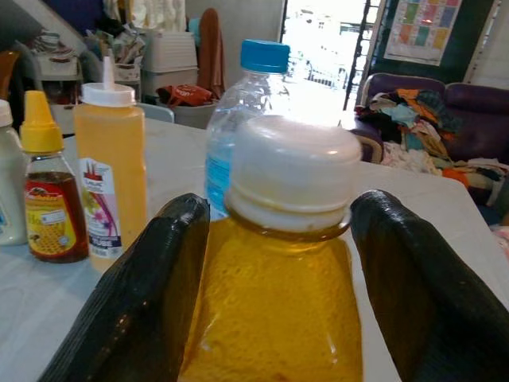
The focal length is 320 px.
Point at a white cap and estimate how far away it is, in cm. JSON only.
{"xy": [294, 169], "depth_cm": 7.1}
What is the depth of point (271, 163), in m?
0.07
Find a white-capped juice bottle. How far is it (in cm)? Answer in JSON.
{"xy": [108, 121], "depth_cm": 24.0}
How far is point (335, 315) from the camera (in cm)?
8.0
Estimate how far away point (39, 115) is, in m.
0.27
